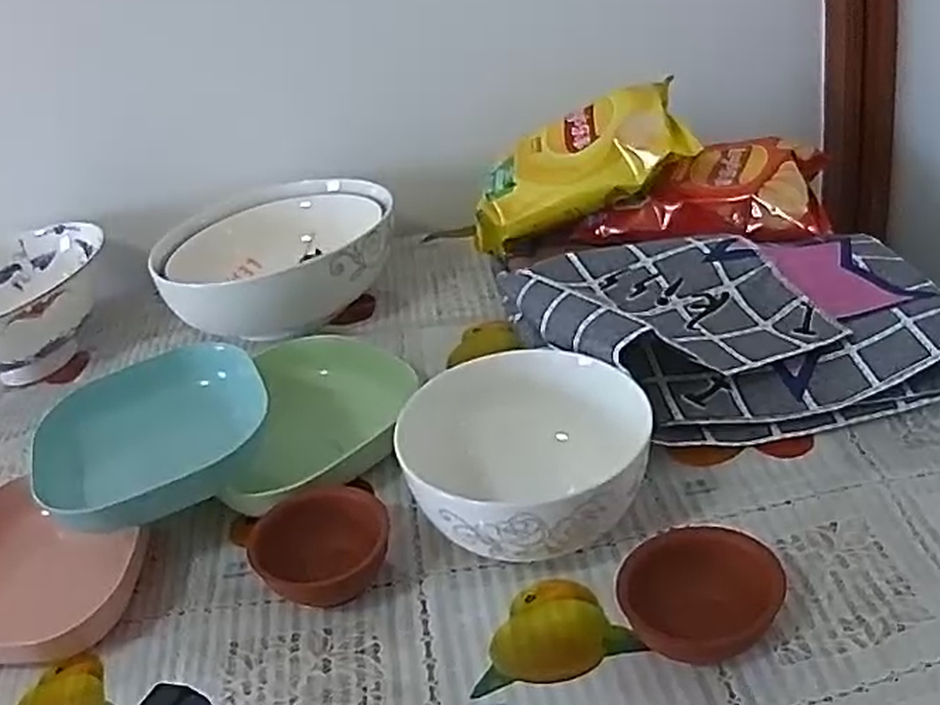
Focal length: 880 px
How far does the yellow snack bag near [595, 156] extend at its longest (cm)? ~16.6 cm
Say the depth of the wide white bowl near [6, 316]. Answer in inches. ~20.6 in
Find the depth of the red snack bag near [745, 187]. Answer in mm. ~618 mm
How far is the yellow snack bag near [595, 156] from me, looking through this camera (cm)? ~62.2 cm
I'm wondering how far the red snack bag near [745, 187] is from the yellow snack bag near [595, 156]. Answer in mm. ~113 mm
